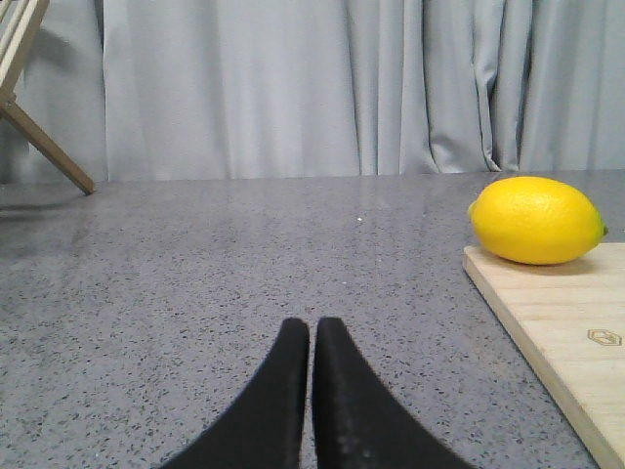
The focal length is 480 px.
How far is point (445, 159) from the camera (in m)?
0.72
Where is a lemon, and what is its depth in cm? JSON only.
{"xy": [528, 219], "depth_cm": 33.2}
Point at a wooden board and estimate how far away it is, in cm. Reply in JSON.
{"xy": [561, 312], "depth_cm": 29.6}
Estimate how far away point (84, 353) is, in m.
0.30
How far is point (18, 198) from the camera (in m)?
0.65
